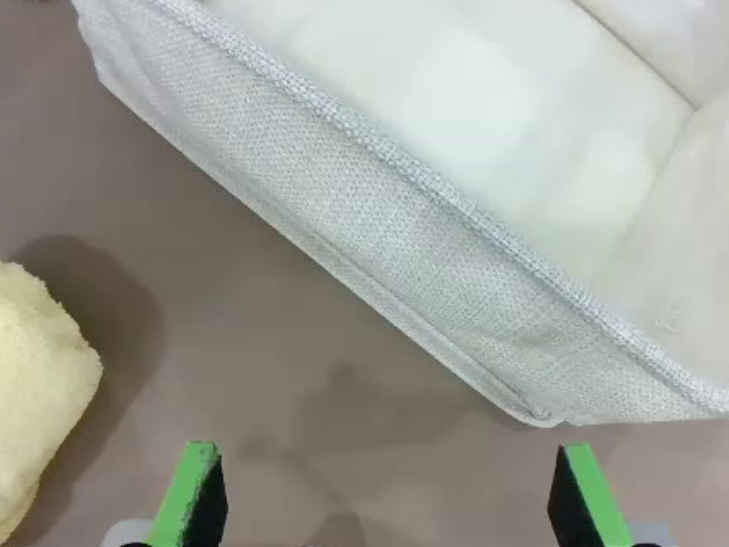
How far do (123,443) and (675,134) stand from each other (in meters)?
0.309

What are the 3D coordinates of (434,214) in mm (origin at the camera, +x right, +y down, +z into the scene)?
(17, -14, 139)

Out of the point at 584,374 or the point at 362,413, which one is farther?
the point at 362,413

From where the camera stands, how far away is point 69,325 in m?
0.196

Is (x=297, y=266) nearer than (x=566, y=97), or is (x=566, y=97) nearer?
(x=297, y=266)

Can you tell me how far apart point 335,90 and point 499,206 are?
9.1cm

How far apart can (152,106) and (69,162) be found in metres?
0.054

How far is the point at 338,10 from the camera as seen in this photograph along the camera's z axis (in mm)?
265

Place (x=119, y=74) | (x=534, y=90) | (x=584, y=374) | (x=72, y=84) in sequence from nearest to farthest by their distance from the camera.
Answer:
(x=584, y=374)
(x=119, y=74)
(x=72, y=84)
(x=534, y=90)

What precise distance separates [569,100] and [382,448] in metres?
0.189

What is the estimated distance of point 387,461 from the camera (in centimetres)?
24.1

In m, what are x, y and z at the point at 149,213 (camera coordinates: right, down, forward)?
(-0.093, -0.026, 0.243)

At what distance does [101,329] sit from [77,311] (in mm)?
14

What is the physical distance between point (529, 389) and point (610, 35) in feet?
0.670

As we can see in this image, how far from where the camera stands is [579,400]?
17.9 cm

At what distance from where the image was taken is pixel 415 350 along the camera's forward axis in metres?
0.249

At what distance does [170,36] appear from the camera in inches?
5.87

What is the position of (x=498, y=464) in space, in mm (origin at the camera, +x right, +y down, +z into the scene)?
(58, 84, 247)

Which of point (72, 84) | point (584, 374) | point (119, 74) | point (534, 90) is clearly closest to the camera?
point (584, 374)

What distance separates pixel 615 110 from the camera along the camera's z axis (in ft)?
0.912

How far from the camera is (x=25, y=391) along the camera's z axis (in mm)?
176

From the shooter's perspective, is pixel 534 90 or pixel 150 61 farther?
pixel 534 90

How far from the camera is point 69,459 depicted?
22.4 centimetres
